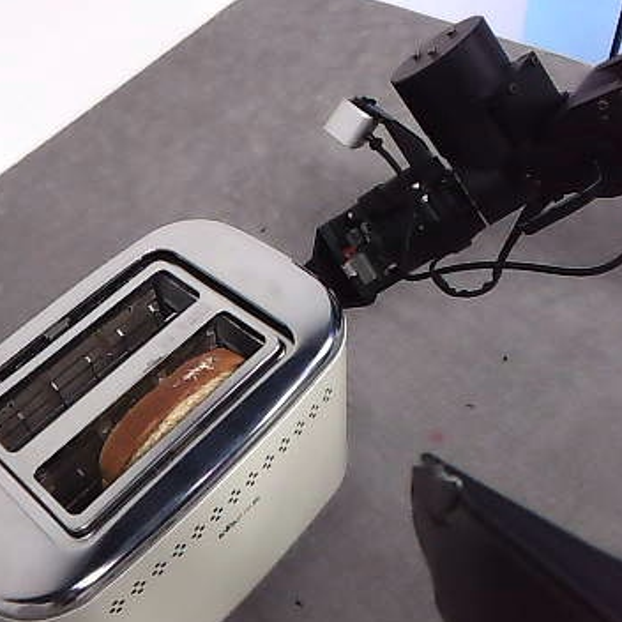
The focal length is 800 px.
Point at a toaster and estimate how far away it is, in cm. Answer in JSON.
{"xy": [106, 573], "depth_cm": 37.3}
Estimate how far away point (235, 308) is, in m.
0.465
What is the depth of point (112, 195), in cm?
81.4
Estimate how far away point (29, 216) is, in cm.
81.0
